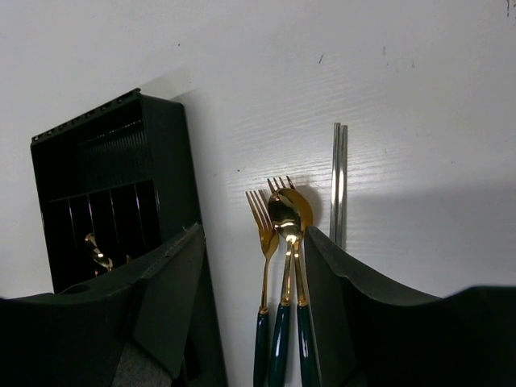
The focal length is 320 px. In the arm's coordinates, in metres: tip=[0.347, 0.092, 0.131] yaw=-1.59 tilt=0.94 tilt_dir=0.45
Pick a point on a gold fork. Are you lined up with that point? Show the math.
Gold fork: at (269, 239)
Where the gripper would land, going straight down: (337, 207)
Error right in the picture ≈ -0.054 m
Error up in the picture ≈ -0.029 m
Picture right, in the arm's axes = (cos(yaw), sin(yaw)) = (cos(-1.59), sin(-1.59)) = (-0.019, -1.000)
Picture up, in the arm's axes = (-sin(yaw), cos(yaw)) = (1.000, -0.019)
Move = error right × picture right + error up × picture up = -0.054 × (-0.019, -1.000) + (-0.029) × (1.000, -0.019) = (-0.028, 0.055) m
Target = tip + move = (0.347, 0.092) + (-0.028, 0.055) = (0.319, 0.147) m
Length of the move = √((-0.028)² + 0.055²) = 0.062 m
Lined up (within 0.02 m)? 0.062 ≥ 0.02, so no
